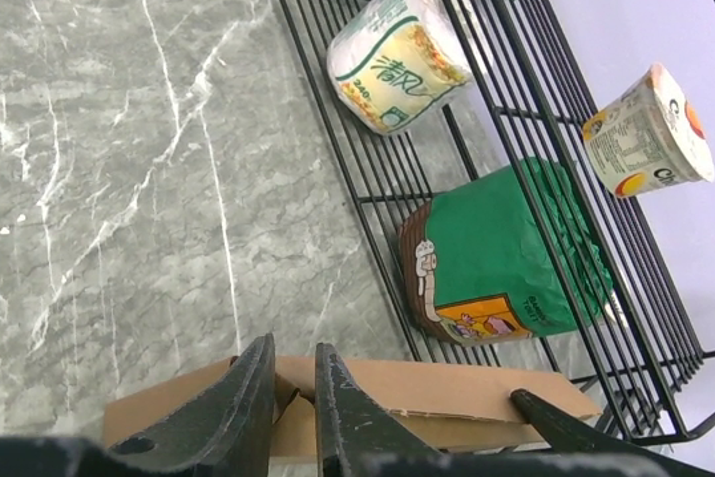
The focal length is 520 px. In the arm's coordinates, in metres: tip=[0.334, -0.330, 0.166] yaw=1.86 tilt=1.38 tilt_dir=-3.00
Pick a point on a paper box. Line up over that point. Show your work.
Paper box: at (457, 407)
Where the gripper would land: (118, 430)
Error right in the image ≈ 0.076 m
Error up in the image ≈ -0.003 m
Image right, in the arm's axes = (cos(yaw), sin(yaw)) = (cos(1.86), sin(1.86)) = (-0.285, 0.958)
Image up, in the arm's axes = (-sin(yaw), cos(yaw)) = (-0.958, -0.285)
Move = error right · image right + error up · image up = 0.076 · (-0.285, 0.958) + (-0.003) · (-0.958, -0.285) = (-0.019, 0.074) m
Target = tip + move = (0.334, -0.330) + (-0.019, 0.074) = (0.315, -0.256) m
Length of the move = √((-0.019)² + 0.074²) = 0.076 m
Lined up before the move (within 0.02 m)? 0.076 ≥ 0.02, so no
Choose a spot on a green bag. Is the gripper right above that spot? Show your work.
Green bag: at (481, 282)
Where the gripper would land: (118, 430)
Error right in the image ≈ 0.197 m
Error up in the image ≈ 0.110 m
Image right, in the arm's axes = (cos(yaw), sin(yaw)) = (cos(1.86), sin(1.86)) = (-0.285, 0.958)
Image up, in the arm's axes = (-sin(yaw), cos(yaw)) = (-0.958, -0.285)
Move = error right · image right + error up · image up = 0.197 · (-0.285, 0.958) + 0.110 · (-0.958, -0.285) = (-0.162, 0.157) m
Target = tip + move = (0.334, -0.330) + (-0.162, 0.157) = (0.172, -0.173) m
Length of the move = √((-0.162)² + 0.157²) = 0.226 m
Lined up (within 0.02 m)? 0.226 ≥ 0.02, so no
